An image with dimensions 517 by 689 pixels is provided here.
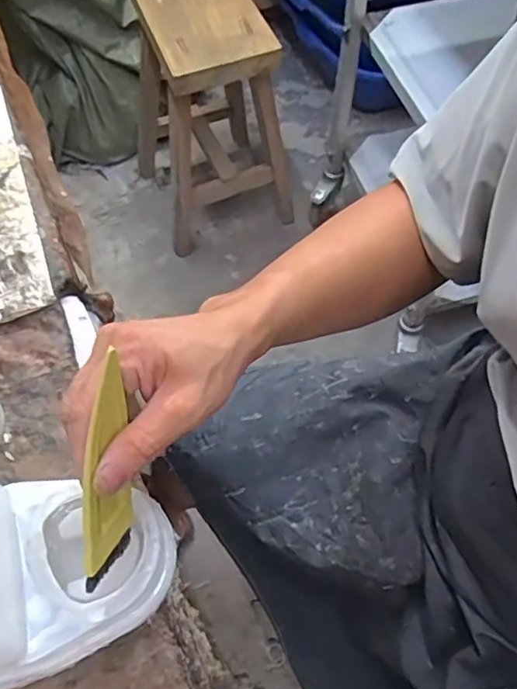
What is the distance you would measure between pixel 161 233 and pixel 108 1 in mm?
482

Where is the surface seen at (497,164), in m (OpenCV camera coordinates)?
(0.130, -0.097, 0.336)

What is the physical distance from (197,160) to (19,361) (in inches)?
43.49

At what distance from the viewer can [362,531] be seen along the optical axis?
52.5 centimetres

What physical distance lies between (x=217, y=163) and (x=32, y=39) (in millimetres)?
463

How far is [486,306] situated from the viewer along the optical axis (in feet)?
1.156

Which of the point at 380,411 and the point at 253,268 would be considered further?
the point at 253,268

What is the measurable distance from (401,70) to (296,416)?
0.720m

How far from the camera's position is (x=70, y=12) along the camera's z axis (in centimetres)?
125.6

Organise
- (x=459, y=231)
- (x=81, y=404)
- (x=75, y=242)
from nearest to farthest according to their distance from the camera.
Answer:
1. (x=81, y=404)
2. (x=459, y=231)
3. (x=75, y=242)

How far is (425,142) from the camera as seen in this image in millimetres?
429

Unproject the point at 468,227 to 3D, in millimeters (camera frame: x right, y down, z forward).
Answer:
(129, -72, 380)

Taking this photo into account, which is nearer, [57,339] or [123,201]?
[57,339]

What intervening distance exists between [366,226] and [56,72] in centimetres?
120.4

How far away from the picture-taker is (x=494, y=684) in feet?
1.471

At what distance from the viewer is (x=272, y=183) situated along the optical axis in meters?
1.343

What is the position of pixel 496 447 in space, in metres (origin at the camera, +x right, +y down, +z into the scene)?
(0.152, 0.066, 0.390)

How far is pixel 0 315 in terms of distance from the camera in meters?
0.458

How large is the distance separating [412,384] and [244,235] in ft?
2.907

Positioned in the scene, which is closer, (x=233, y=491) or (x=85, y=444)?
(x=85, y=444)

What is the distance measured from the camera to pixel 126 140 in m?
1.491

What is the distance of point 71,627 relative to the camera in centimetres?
31.8

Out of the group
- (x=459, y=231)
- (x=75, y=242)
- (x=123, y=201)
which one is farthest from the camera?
(x=123, y=201)
